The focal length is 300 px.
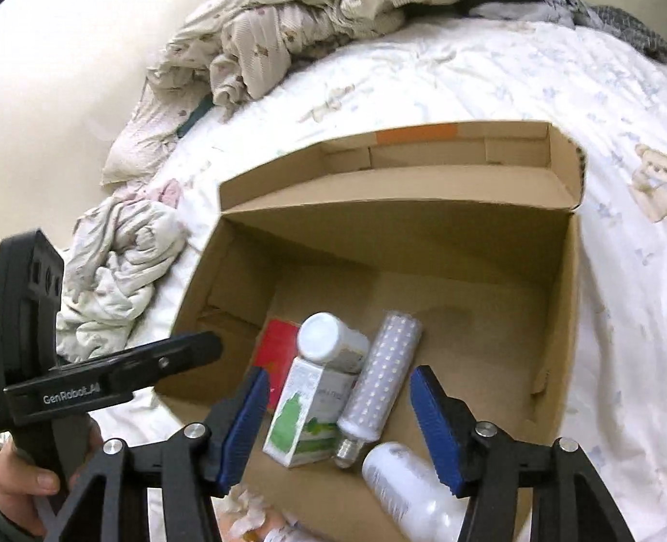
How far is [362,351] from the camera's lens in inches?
8.41

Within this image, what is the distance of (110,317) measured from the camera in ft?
1.412

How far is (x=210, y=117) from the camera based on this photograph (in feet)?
3.461

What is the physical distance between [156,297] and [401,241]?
476 millimetres

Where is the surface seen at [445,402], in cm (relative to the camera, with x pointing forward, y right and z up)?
(8.5, 3.6, -4.2)

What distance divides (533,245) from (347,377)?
0.154 m

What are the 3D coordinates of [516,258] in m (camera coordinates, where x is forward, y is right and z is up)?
(0.161, 0.114, 0.010)

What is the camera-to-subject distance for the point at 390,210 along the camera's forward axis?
173 mm

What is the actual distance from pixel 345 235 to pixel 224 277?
12.8cm

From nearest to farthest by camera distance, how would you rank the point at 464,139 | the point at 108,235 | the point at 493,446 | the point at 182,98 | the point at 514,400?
the point at 493,446 → the point at 514,400 → the point at 464,139 → the point at 108,235 → the point at 182,98

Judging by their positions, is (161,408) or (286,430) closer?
(286,430)

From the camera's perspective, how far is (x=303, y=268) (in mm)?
320

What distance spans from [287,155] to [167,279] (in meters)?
0.335

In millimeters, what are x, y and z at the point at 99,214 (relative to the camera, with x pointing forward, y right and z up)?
(478, -495, 130)

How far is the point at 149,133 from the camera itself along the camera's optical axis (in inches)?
41.20

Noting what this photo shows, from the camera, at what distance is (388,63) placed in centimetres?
51.5

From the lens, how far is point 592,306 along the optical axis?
0.148 meters

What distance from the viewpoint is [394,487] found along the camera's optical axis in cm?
12.5

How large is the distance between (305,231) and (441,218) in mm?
115

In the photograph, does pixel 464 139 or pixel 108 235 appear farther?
pixel 108 235

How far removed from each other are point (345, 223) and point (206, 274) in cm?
14.0

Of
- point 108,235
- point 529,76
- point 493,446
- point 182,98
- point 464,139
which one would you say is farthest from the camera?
point 182,98

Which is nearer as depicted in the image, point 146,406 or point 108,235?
point 146,406
